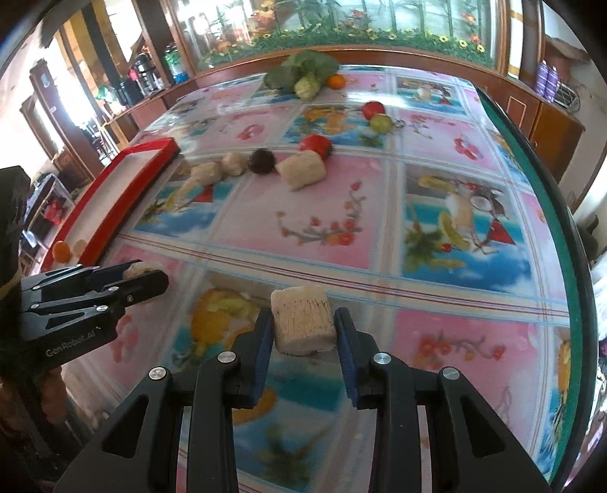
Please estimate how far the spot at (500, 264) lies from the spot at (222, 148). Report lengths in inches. 13.2 inches.
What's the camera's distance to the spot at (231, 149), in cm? 27.2 centimeters.
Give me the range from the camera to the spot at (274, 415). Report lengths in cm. 11.0 centimeters.
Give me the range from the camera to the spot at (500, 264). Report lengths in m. 0.132 meters.
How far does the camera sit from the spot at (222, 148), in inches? 11.0 inches.
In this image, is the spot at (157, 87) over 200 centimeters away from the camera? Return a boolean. False
